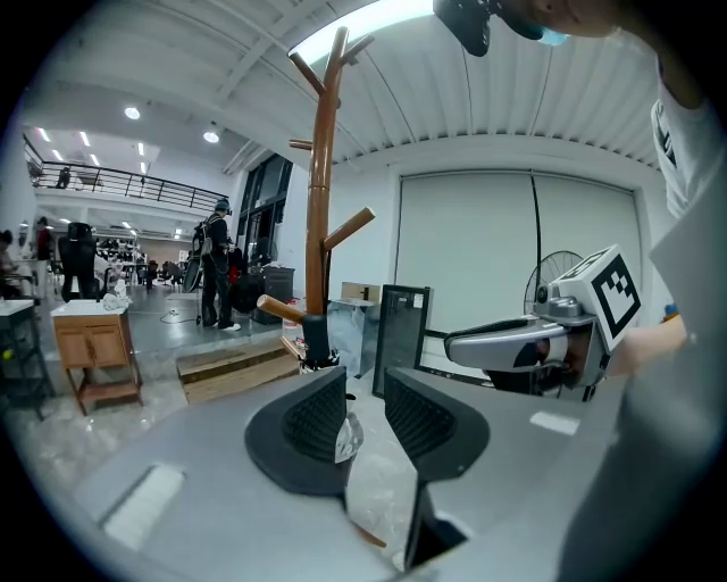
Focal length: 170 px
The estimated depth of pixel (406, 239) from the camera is 2.2 m.
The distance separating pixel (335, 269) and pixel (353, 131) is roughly 1.9 m.
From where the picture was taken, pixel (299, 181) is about 2.9 m away.
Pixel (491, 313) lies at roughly 1.7 m from the camera.
